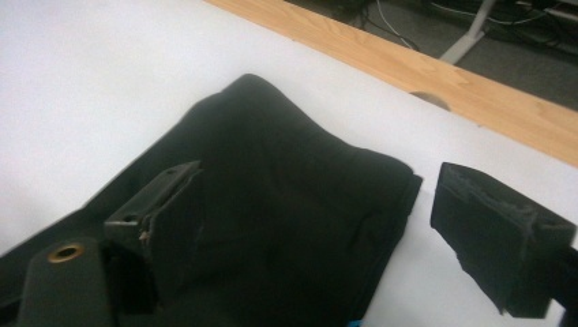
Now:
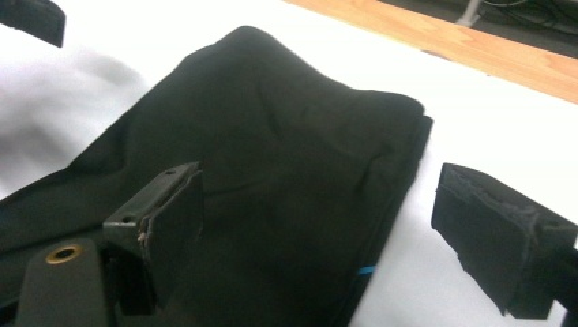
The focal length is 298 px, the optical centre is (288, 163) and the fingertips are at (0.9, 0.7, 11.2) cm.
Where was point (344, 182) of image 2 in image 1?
[338, 238]
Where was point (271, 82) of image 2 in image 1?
[274, 134]
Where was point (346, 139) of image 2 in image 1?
[341, 196]
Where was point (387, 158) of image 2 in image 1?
[378, 217]
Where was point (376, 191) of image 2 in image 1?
[366, 249]
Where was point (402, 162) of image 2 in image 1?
[391, 222]
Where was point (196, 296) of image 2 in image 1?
out of view
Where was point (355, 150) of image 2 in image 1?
[348, 208]
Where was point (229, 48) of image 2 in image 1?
[235, 97]
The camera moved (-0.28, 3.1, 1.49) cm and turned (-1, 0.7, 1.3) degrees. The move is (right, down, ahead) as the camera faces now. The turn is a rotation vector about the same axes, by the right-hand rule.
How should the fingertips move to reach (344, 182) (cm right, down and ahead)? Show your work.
Same point in image 1: (338, 238)
Lens distortion: small
With the camera's turn undone = (338, 238) rotated by (1, -0.7, -1.3) degrees = (336, 231)
Shift in y = 231 - 182 = 49 px
Pixels from centre = 231 - 163 = 68 px
Depth = (focal length * move down - pixels from centre * move ahead) / shift = (298 * 3.1 - 68 * 1.49) / 49 = (923.8 - 101.32) / 49 = 822.48 / 49 = 16.8 cm
Right of the camera = (x - centre x) * depth / focal length = (344 - 288) * 16.8 / 298 = 3.2 cm
Down from the camera = (y - centre y) * depth / focal length = (182 - 163) * 16.8 / 298 = 1.1 cm
Offset = (right, down, depth) - fingertips = (3.2, 1.1, 16.8) - (0.9, 0.7, 11.2) = (2.3, 0.4, 5.6) cm
Between the fingers? no
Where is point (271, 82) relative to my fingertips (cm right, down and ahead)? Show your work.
Same point in image 1: (274, 134)
Lens distortion: small
With the camera's turn undone = (274, 134) rotated by (1, -0.7, -1.3) degrees = (270, 129)
Shift in y = 129 - 82 = 47 px
Pixels from centre = 129 - 163 = -34 px
Depth = (focal length * move down - pixels from centre * move ahead) / shift = (298 * 3.1 - (-34) * 1.49) / 47 = (923.8 - (-50.66)) / 47 = 974.46 / 47 = 20.7 cm
Right of the camera = (x - centre x) * depth / focal length = (271 - 288) * 20.7 / 298 = -1.2 cm
Down from the camera = (y - centre y) * depth / focal length = (82 - 163) * 20.7 / 298 = -5.6 cm
Offset = (right, down, depth) - fingertips = (-1.2, -5.6, 20.7) - (0.9, 0.7, 11.2) = (-2.1, -6.3, 9.5) cm
Between the fingers? no
